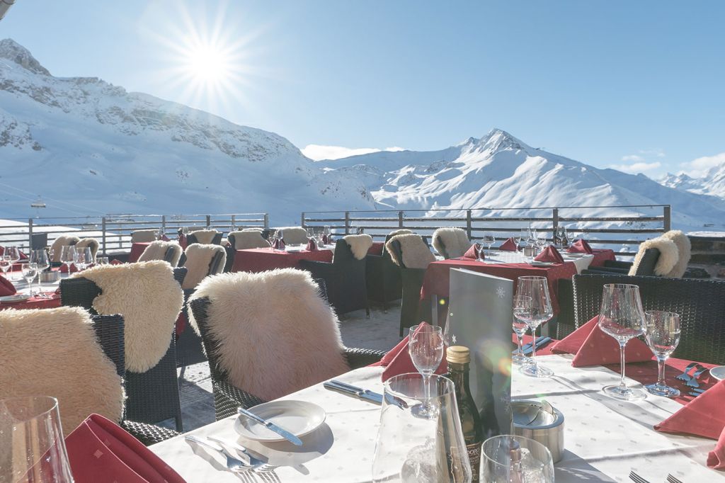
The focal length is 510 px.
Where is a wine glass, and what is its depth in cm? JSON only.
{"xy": [621, 328], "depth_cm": 100.0}
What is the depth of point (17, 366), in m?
0.989
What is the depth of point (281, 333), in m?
1.540
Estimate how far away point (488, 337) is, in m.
0.690
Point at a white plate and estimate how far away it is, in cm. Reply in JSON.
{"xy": [282, 417], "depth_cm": 92.2}
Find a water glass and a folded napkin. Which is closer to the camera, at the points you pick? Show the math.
Water glass: pixel (662, 345), depth ≈ 96.3 cm
Folded napkin: pixel (599, 346), depth ≈ 115.1 cm
Comparison: 96.3 < 115.1
Closer to the camera: water glass
